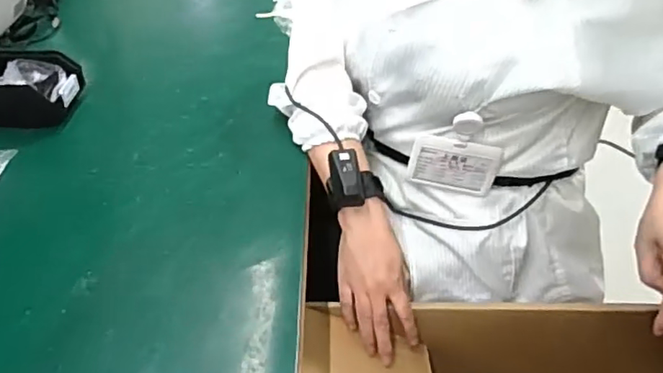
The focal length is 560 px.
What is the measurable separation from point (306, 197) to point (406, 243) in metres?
0.191

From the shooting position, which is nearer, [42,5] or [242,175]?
[242,175]

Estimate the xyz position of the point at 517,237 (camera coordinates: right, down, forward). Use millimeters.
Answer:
(227, 63, 747)

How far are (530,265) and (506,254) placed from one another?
39 mm

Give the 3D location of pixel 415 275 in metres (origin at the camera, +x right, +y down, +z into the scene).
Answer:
(0.107, 0.117, 0.773)

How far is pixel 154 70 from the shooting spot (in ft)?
2.996

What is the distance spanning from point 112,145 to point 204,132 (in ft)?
0.431

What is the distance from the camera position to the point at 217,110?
2.614 feet

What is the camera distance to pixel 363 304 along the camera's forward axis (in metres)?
0.673

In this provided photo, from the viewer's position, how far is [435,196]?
0.762 m

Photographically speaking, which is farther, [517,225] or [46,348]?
[517,225]

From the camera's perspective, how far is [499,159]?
0.699 metres

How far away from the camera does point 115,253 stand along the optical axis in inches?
23.37

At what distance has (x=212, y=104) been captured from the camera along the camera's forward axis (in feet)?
2.659

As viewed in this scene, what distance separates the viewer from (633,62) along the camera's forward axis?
63.3 centimetres

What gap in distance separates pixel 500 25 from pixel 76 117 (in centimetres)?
60.3

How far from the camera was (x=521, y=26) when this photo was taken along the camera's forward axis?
60.9 centimetres

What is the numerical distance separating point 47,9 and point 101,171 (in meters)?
0.567

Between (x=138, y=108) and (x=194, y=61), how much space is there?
0.502 feet

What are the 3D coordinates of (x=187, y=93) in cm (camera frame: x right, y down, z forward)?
(-22.5, -14.4, 83.8)

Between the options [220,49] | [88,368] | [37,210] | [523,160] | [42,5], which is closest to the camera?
[88,368]

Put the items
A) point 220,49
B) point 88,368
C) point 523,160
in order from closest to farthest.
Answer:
point 88,368
point 523,160
point 220,49

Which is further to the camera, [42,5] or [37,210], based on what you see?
[42,5]
